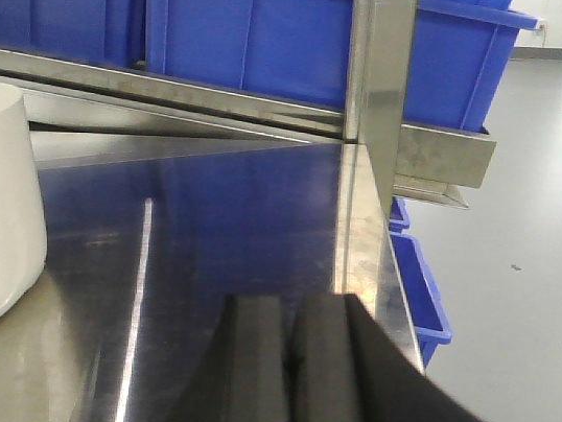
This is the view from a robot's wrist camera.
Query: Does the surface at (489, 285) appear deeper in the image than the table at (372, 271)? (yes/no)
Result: yes
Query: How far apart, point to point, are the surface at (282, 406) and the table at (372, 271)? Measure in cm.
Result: 27.9 cm
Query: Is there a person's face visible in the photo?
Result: No, there is not.
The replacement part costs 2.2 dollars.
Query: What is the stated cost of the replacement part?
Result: 2.2 dollars
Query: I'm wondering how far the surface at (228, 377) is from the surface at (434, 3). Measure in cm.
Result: 58.2 cm
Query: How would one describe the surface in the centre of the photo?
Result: A smooth, shiny, reflective surface
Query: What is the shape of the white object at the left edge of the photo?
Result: It appears rounded, roughly like a cylinder.
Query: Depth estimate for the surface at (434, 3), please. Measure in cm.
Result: 57.4 cm
